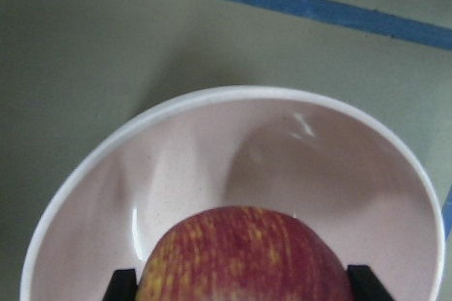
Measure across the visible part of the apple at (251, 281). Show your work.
True size ≈ 5.9 cm
Endpoints: (140, 281), (348, 281)
Size in pixels = 348 - 140 = 208 px
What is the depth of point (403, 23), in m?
0.211
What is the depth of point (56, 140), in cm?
20.1
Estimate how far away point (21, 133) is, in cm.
19.8
